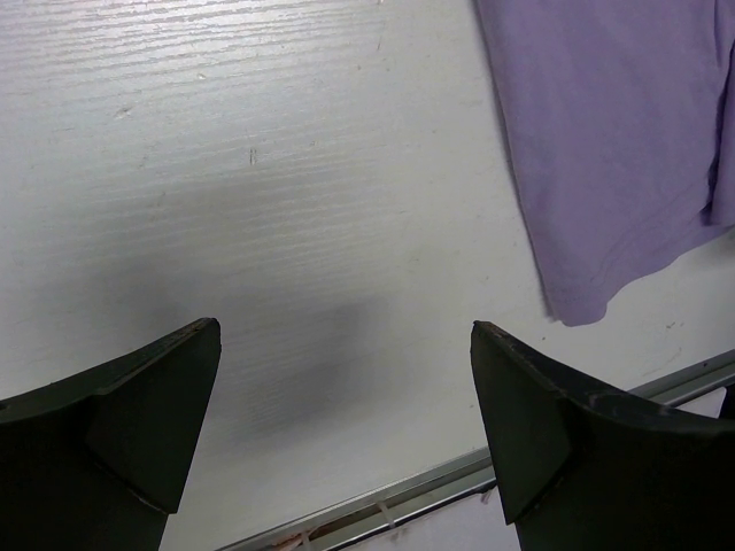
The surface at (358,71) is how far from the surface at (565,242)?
approximately 14.9 cm
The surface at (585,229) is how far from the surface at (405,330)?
approximately 11.9 cm
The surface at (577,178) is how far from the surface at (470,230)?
approximately 6.8 cm
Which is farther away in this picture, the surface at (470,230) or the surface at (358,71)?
the surface at (470,230)
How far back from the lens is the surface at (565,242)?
approximately 25.3 cm
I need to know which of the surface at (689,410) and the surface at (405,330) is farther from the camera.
the surface at (689,410)
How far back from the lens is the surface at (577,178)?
approximately 24.1 cm
